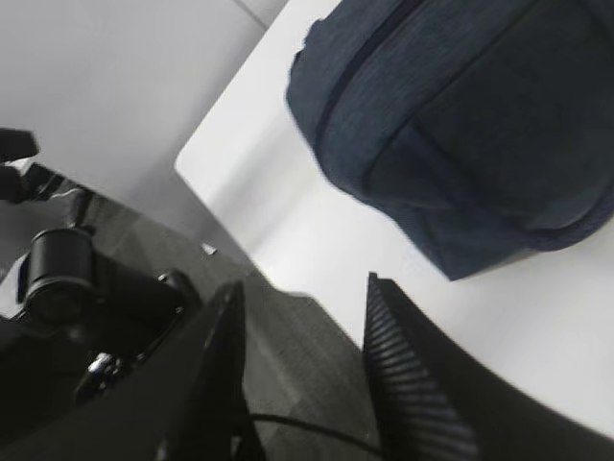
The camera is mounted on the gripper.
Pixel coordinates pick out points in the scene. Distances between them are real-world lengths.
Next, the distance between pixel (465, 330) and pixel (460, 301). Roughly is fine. 1 inch
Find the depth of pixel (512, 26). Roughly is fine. 8 inches
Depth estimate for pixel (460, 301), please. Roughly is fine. 15 inches
